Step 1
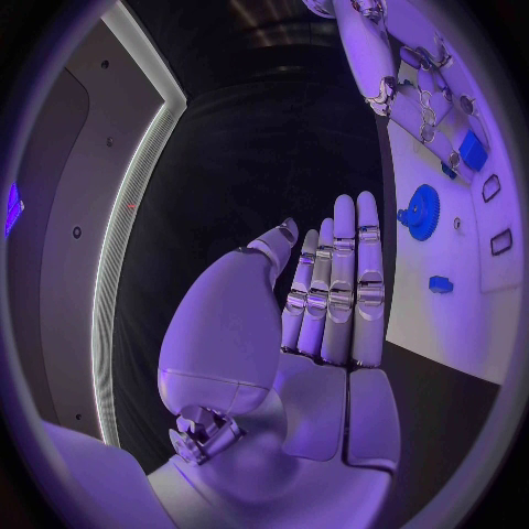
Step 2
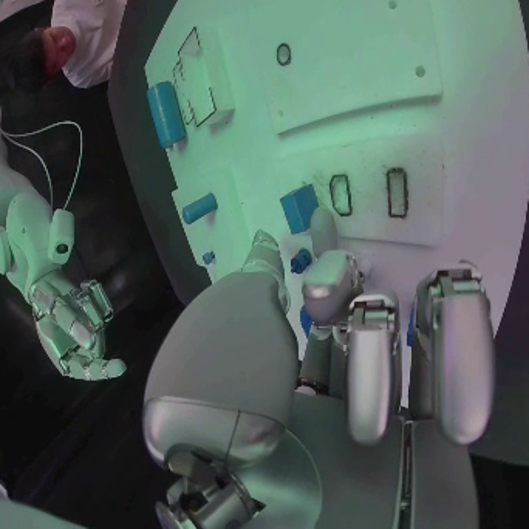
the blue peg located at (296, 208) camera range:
0.134 m
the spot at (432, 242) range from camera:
0.100 m
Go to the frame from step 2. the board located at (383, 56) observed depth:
0.078 m
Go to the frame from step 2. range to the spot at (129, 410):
0.742 m
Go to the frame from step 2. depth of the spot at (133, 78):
0.294 m
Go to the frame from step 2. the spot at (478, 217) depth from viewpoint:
0.077 m
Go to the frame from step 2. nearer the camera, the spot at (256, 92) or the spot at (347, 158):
The spot at (347, 158)
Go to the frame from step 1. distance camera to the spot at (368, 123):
0.593 m
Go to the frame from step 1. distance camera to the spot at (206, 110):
0.923 m
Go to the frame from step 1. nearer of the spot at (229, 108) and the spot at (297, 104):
The spot at (297, 104)
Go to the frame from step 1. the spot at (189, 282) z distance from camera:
0.721 m
